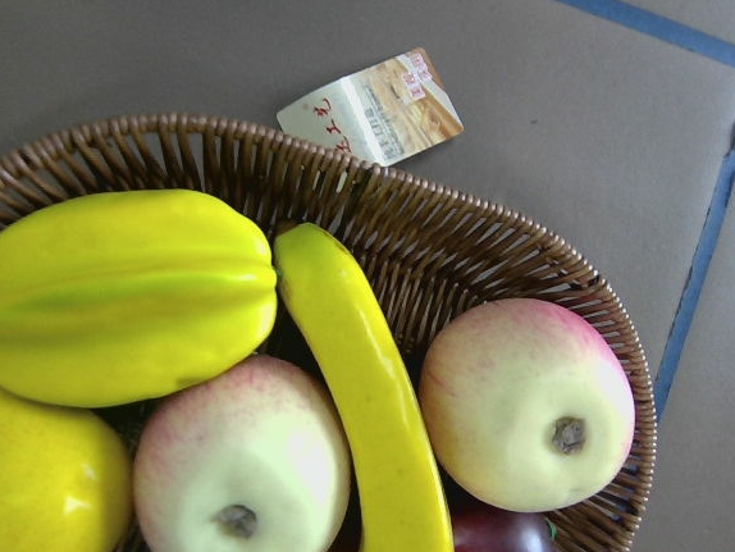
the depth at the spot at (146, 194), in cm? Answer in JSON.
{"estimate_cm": 20.2}
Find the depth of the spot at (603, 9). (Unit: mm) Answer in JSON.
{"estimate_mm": 276}
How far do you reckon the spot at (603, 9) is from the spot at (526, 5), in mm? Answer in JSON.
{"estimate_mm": 39}
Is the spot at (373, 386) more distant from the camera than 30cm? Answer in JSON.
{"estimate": false}
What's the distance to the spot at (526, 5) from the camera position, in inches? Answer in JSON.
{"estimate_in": 10.6}
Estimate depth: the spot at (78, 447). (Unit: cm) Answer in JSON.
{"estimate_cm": 18.8}
